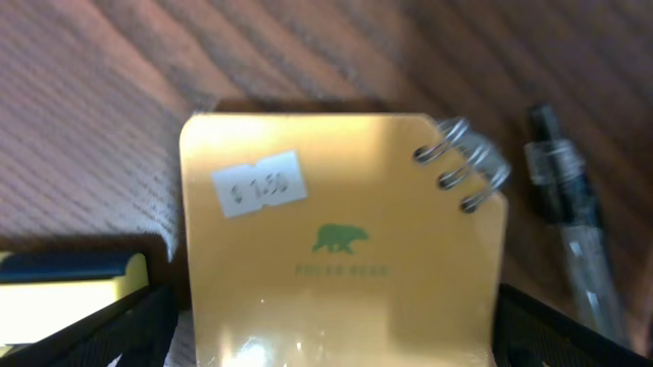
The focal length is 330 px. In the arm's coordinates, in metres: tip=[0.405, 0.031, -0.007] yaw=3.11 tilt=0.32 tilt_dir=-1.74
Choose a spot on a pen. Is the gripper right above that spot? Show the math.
Pen: at (556, 164)
Going straight down, the gripper lands at: (325, 300)
Offset right in the image ≈ 0.060 m
Offset up in the image ≈ 0.041 m
Image right, in the arm's axes = (cos(yaw), sin(yaw)) = (cos(3.11), sin(3.11)) = (-1.000, 0.032)
Image up, in the arm's axes = (-sin(yaw), cos(yaw)) = (-0.032, -1.000)
Move = offset right × image right + offset up × image up = 0.060 × (-1.000, 0.032) + 0.041 × (-0.032, -1.000) = (-0.061, -0.039) m
Goal = tip + move = (0.405, 0.031) + (-0.061, -0.039) = (0.344, -0.008) m
Length of the move = √((-0.061)² + (-0.039)²) = 0.072 m
Lined up (within 0.02 m)? 0.072 ≥ 0.02, so no
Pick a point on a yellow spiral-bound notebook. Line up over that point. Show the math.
Yellow spiral-bound notebook: at (345, 239)
Going straight down, the gripper lands at: (325, 300)
Offset right in the image ≈ 0.004 m
Offset up in the image ≈ 0.021 m
Image right, in the arm's axes = (cos(yaw), sin(yaw)) = (cos(3.11), sin(3.11)) = (-1.000, 0.032)
Image up, in the arm's axes = (-sin(yaw), cos(yaw)) = (-0.032, -1.000)
Move = offset right × image right + offset up × image up = 0.004 × (-1.000, 0.032) + 0.021 × (-0.032, -1.000) = (-0.005, -0.021) m
Goal = tip + move = (0.405, 0.031) + (-0.005, -0.021) = (0.400, 0.010) m
Length of the move = √((-0.005)² + (-0.021)²) = 0.022 m
Lined up before moving (within 0.02 m)? 0.022 ≥ 0.02, so no
